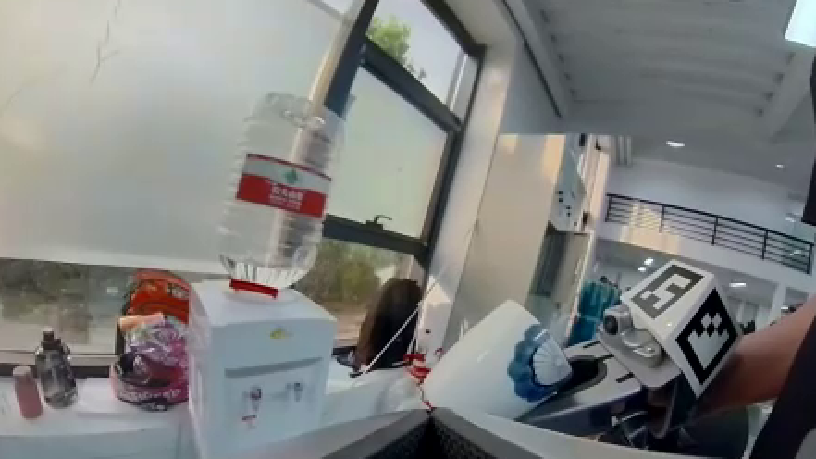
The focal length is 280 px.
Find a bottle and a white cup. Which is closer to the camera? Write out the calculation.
Bottle: at (291, 145), depth: about 53.8 cm
White cup: at (509, 365), depth: about 17.4 cm
Compare the depths: 17.4 < 53.8
Closer: white cup
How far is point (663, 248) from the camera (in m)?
5.695
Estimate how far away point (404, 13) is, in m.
1.309
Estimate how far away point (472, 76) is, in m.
1.764
